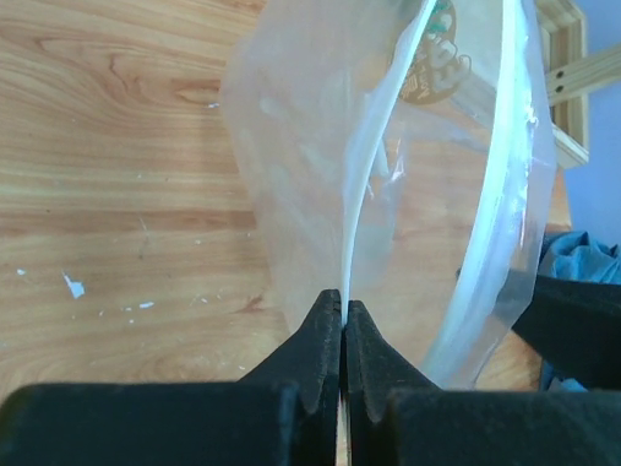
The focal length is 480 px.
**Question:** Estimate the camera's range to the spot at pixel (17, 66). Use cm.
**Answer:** About 29.2 centimetres from the camera.

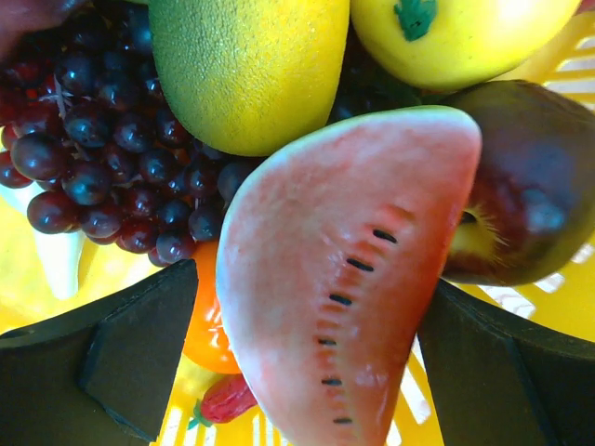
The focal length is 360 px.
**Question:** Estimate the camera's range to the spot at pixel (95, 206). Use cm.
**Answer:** About 16.2 centimetres from the camera.

